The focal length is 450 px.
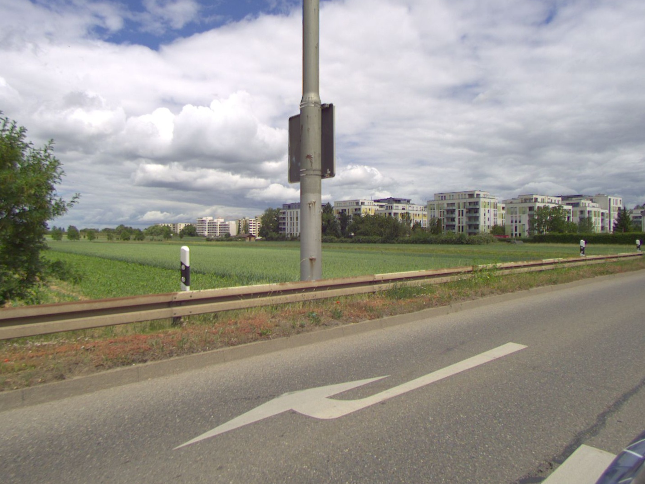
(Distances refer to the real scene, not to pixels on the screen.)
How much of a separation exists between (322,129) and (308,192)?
1262mm

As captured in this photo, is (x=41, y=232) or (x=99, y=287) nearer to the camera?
(x=41, y=232)

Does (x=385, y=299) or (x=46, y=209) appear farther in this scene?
(x=385, y=299)

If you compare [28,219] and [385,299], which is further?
[385,299]

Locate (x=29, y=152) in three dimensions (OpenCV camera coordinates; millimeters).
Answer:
(-3151, -926, 4524)

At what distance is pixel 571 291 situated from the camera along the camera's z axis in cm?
1181

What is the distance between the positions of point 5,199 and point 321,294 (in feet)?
15.0

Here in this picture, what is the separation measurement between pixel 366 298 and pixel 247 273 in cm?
1816

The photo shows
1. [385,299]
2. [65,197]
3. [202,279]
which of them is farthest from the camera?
[202,279]

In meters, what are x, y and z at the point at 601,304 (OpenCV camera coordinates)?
(5.57, 1.21, 9.77)

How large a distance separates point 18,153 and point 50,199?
0.59m

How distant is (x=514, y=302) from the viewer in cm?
978

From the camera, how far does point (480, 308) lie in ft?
29.3

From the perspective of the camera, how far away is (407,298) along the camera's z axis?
830 cm

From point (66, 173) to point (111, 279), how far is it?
20536mm

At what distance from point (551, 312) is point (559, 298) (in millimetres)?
2049

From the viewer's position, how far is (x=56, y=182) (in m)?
4.86

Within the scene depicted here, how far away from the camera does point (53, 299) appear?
1633 cm

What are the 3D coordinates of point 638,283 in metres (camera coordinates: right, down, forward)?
(9.18, 1.13, 14.28)

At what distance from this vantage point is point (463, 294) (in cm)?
921

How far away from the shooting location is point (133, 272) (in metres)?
28.0

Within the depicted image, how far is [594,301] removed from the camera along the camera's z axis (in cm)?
1033

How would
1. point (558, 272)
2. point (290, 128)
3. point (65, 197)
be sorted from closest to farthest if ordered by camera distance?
point (65, 197)
point (290, 128)
point (558, 272)
